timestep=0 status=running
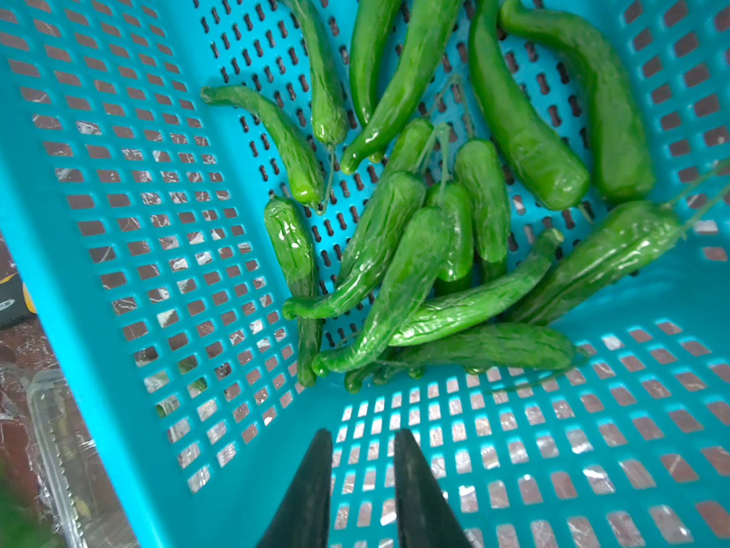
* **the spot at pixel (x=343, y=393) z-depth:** 18.8 centimetres
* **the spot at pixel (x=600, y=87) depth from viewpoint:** 13.1 centimetres
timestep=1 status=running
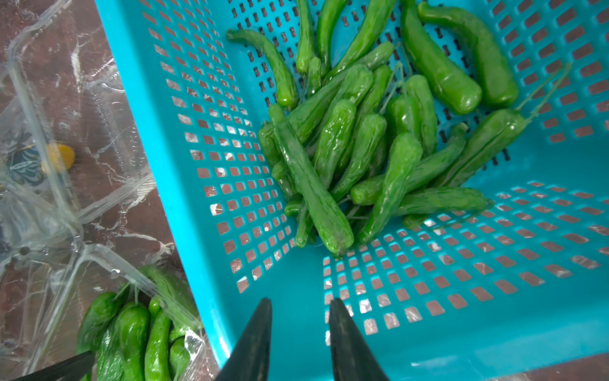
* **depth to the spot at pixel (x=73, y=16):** 25.6 centimetres
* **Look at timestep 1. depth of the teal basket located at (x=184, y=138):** 12.2 centimetres
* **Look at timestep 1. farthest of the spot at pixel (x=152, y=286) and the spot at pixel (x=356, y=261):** the spot at pixel (x=152, y=286)
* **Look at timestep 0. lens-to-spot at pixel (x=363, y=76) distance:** 15.4 centimetres
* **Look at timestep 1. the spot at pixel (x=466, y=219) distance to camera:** 15.4 centimetres
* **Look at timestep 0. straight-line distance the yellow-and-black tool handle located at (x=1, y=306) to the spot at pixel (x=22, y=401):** 11.1 centimetres
